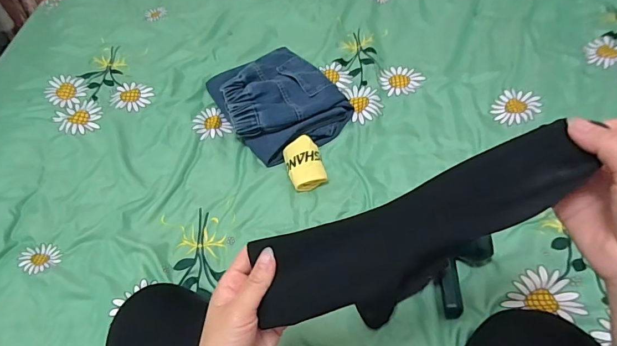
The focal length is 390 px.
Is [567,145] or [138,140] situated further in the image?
[138,140]

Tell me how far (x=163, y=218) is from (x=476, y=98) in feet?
2.108

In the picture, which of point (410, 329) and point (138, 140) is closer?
point (410, 329)

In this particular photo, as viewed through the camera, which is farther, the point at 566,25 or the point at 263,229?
the point at 566,25

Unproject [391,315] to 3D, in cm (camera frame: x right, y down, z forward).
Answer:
(11.5, 20.4, 56.0)

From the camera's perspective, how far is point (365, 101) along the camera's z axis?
79.5 cm

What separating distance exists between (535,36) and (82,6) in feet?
3.697

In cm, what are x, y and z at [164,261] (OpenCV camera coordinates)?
(-22.9, 13.9, 58.4)

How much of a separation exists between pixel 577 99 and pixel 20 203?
3.437 feet

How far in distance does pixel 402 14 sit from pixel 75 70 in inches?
31.11

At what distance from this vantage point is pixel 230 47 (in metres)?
0.901

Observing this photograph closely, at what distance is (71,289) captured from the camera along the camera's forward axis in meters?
0.546

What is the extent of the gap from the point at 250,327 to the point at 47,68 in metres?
0.870

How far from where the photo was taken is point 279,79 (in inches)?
30.60

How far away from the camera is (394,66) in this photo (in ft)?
2.864

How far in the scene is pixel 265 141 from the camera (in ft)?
2.355

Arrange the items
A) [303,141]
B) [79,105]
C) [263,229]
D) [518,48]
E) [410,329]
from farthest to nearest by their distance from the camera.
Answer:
[518,48], [79,105], [303,141], [263,229], [410,329]

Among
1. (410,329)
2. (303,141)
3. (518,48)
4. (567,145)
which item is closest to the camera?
(567,145)

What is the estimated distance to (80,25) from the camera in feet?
3.138

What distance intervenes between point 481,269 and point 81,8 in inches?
44.58

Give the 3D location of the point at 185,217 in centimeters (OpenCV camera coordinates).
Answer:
(-21.0, 7.6, 63.3)

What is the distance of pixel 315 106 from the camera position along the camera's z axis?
0.739 m

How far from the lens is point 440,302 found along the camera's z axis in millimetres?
571
